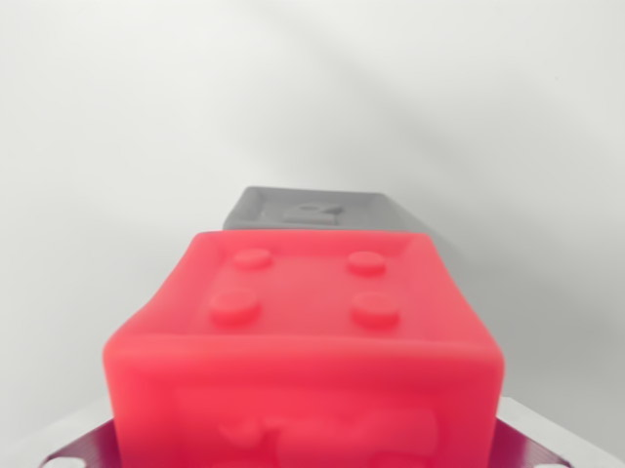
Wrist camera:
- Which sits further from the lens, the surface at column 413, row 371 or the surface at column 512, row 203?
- The more distant is the surface at column 512, row 203.
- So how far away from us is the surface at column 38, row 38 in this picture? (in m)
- Somewhere near 0.175 m.
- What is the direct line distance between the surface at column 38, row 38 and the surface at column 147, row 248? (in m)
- Just about 0.084 m.
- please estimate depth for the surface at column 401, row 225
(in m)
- I'd say 0.193 m.
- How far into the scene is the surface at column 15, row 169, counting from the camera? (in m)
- 0.188 m from the camera.
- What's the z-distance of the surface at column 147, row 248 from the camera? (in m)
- The depth is 0.198 m.
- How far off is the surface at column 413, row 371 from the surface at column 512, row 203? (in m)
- They're about 0.139 m apart.
